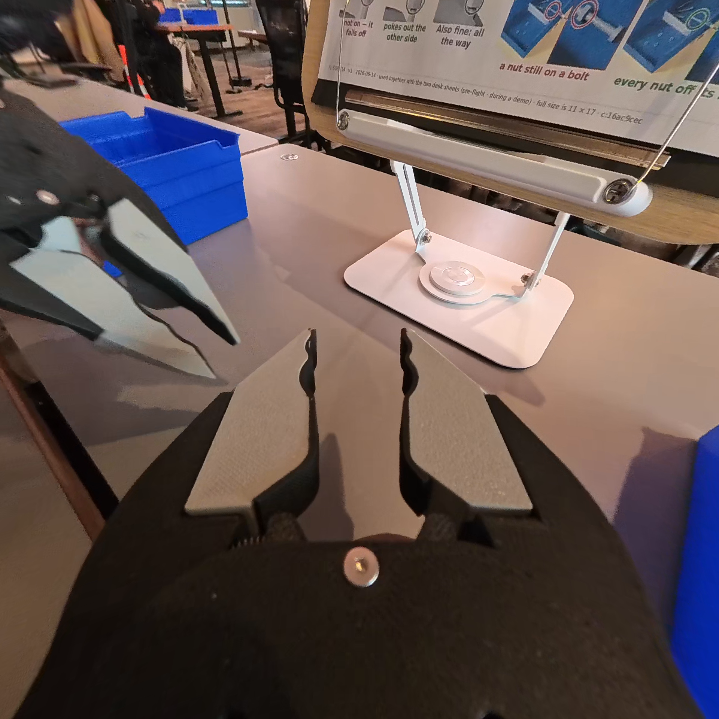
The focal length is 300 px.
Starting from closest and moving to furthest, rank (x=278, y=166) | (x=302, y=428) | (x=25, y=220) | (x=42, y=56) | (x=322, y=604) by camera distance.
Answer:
(x=322, y=604), (x=302, y=428), (x=25, y=220), (x=278, y=166), (x=42, y=56)

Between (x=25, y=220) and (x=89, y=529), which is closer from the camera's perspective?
(x=25, y=220)

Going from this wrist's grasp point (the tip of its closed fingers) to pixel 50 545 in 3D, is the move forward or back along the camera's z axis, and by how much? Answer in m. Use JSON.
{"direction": "forward", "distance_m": 0.027}

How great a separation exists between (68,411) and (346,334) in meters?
0.23

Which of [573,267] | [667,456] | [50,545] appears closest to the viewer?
[50,545]

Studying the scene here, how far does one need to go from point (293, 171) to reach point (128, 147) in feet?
0.83

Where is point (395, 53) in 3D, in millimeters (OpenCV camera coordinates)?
(25, -214, 211)

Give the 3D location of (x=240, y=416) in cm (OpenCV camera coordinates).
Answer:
(-3.3, 1.6, 8.4)

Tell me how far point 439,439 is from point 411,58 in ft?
0.85

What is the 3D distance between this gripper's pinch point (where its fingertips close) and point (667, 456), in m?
0.25

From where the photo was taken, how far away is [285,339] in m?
0.29

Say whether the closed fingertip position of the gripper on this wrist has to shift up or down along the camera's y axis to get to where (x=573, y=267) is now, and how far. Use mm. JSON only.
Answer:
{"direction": "up", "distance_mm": 101}

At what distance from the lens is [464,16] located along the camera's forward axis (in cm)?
18.3

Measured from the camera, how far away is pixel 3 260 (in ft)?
0.41

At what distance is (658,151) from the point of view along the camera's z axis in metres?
0.14

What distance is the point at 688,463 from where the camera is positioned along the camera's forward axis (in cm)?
21.8

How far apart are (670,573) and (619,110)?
258 millimetres

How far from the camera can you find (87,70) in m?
1.62

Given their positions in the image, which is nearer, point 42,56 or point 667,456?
point 667,456

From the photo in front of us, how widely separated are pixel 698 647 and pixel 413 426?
0.19 metres

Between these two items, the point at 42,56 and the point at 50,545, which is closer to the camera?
the point at 50,545

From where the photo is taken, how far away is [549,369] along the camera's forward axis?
27.3 cm

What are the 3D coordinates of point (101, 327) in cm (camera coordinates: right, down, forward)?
(-12.7, -1.6, 14.8)

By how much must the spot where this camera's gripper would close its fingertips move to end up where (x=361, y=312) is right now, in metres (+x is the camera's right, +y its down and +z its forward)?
(0.003, -0.035, 0.165)

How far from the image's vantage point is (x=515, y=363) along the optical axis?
0.27 metres

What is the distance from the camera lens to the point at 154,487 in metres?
0.07

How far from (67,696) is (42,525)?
22.2 centimetres
